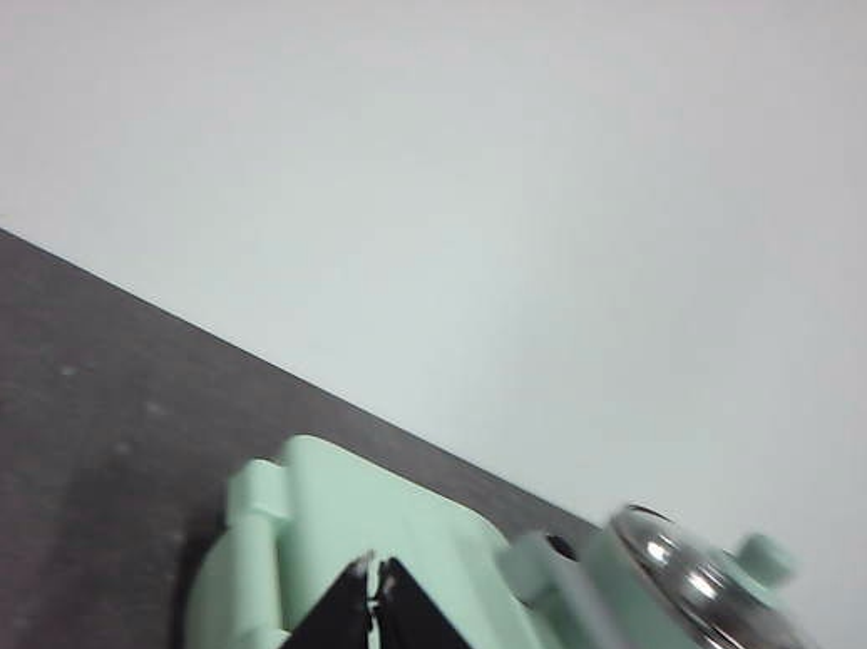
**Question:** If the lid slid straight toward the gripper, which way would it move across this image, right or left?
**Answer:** left

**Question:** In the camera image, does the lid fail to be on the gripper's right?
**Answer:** no

